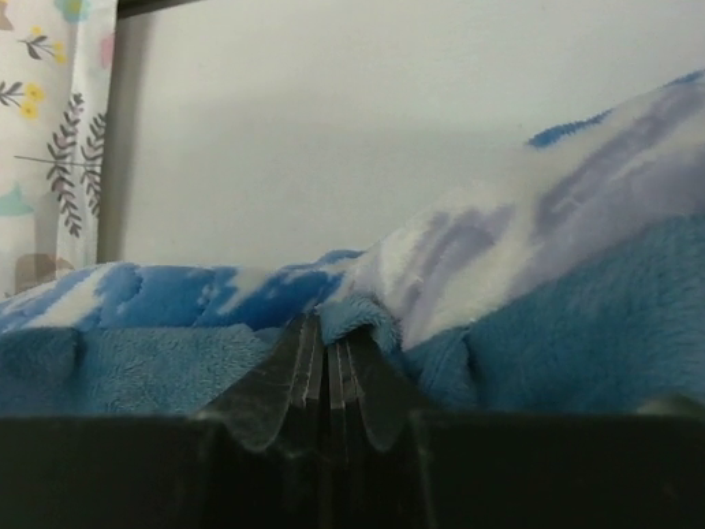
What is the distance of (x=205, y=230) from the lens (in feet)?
1.247

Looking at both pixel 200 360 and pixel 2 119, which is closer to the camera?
pixel 200 360

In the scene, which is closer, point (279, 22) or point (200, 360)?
point (200, 360)

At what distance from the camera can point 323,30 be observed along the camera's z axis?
0.344 meters

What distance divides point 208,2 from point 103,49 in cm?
9.4

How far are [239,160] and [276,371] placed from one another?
29.2 centimetres

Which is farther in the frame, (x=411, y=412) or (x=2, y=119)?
(x=2, y=119)

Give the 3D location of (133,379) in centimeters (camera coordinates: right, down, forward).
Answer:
(-5.4, 2.9, 13.0)

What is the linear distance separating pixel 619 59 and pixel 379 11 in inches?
5.58

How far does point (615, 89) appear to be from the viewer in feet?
0.853

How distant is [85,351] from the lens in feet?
0.439

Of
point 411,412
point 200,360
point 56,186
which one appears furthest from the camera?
point 56,186

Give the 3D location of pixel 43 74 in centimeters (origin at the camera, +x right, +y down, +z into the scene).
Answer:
(-23.9, -14.7, 39.6)

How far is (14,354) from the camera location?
124 millimetres

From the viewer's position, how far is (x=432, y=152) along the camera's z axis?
0.302m

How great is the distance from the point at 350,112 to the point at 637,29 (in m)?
0.157

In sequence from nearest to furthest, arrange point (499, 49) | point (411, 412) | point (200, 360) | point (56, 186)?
1. point (411, 412)
2. point (200, 360)
3. point (499, 49)
4. point (56, 186)

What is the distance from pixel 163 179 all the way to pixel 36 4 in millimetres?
166

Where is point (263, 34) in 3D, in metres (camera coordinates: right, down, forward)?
(-0.062, -0.160, 0.367)

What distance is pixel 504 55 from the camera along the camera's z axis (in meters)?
0.287

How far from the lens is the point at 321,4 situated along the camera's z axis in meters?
0.346

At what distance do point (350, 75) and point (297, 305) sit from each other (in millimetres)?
228

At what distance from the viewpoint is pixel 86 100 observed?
16.17 inches
